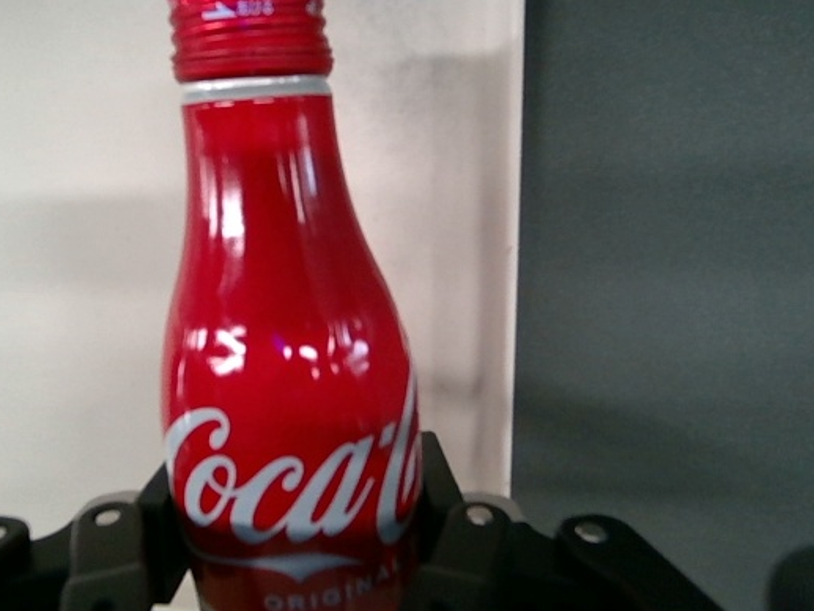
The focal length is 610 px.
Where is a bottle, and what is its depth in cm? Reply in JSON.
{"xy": [292, 424], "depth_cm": 9.5}
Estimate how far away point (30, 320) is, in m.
0.23
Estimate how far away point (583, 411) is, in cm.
19.3
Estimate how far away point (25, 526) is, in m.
0.10
